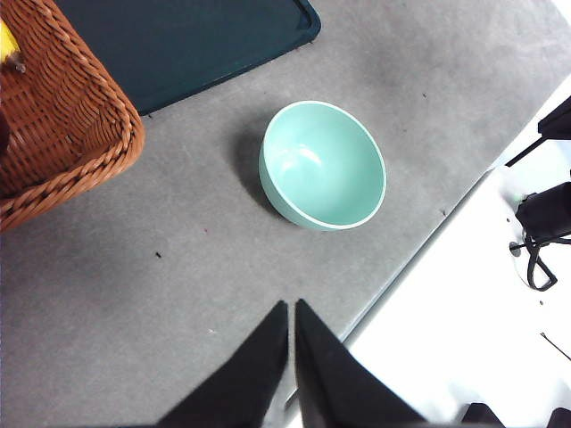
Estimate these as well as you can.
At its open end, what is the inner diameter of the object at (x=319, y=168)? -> about 114 millimetres
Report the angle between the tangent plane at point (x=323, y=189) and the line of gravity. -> about 69 deg
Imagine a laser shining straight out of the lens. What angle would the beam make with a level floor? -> about 58 deg
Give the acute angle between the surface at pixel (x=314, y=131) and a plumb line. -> about 22 deg
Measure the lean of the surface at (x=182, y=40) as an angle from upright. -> about 89 deg
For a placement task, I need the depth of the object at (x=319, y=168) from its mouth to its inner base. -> about 52 millimetres
